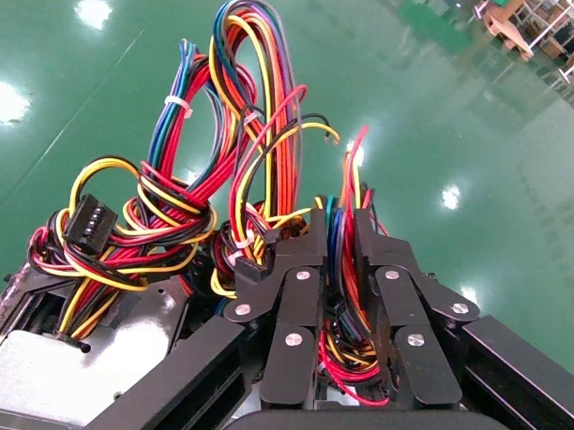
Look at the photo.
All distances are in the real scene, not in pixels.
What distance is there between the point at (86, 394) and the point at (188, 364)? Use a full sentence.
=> The point at (86, 394) and the point at (188, 364) sit about 13.0 centimetres from each other.
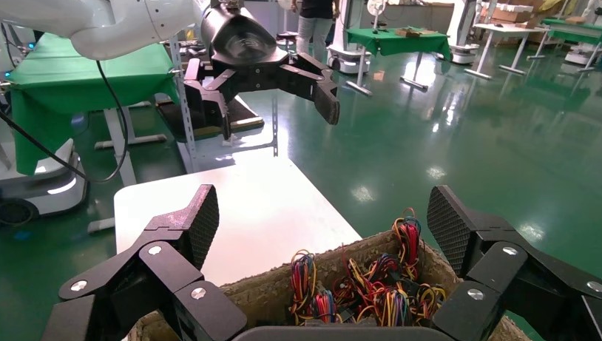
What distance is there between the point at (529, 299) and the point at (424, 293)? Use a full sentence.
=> The point at (529, 299) and the point at (424, 293) sit about 28.2 centimetres from each other.
